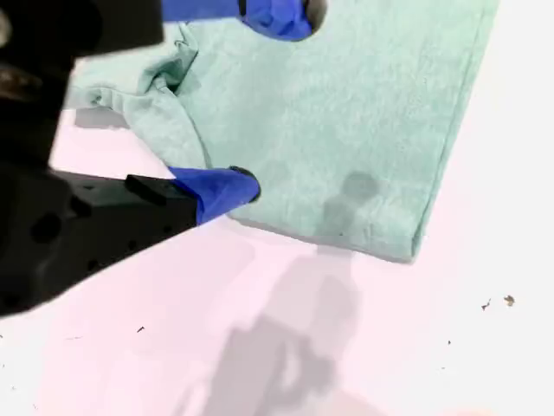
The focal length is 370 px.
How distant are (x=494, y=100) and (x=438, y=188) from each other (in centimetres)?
4.0

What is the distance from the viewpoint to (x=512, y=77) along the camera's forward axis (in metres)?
0.135

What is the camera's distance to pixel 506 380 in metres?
0.110

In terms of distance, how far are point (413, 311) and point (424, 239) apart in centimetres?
2.8

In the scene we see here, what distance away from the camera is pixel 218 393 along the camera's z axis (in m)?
0.165

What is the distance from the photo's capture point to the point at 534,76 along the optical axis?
5.15 inches

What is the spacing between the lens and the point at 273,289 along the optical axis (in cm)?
16.5

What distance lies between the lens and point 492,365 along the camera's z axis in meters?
0.113

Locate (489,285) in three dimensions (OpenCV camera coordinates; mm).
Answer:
(61, 29, 119)

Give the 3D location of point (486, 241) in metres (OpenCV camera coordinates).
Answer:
(0.062, 0.015, 0.124)

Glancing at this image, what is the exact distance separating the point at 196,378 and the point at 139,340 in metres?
0.047

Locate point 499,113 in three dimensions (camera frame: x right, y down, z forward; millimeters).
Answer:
(71, -34, 133)

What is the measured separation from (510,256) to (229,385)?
0.410ft

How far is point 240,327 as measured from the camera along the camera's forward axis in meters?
0.169

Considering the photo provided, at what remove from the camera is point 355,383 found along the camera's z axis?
0.133m

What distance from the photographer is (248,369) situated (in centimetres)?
16.0

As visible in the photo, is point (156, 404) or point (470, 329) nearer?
point (470, 329)

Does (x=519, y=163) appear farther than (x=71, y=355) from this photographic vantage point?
No

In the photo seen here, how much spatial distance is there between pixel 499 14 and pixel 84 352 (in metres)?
0.275

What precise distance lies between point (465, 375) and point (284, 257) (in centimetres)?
8.2

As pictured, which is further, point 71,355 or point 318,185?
point 71,355
